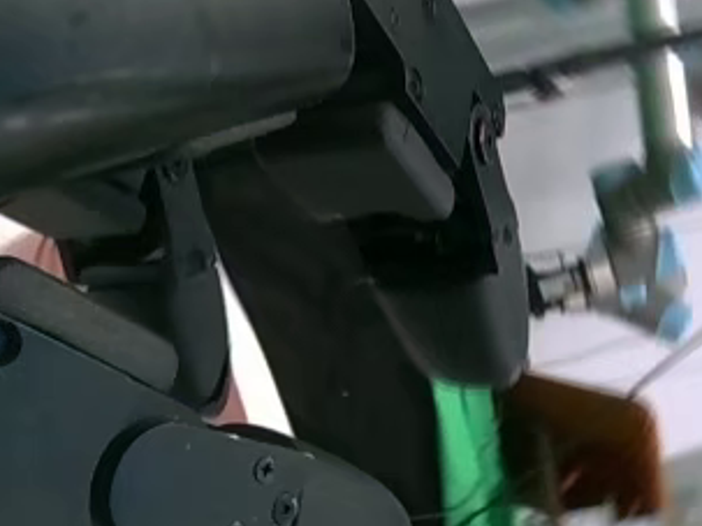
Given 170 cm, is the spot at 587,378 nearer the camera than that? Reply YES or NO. NO.
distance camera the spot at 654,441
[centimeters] 116.6 cm.
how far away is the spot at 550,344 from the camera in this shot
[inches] 83.7 in.
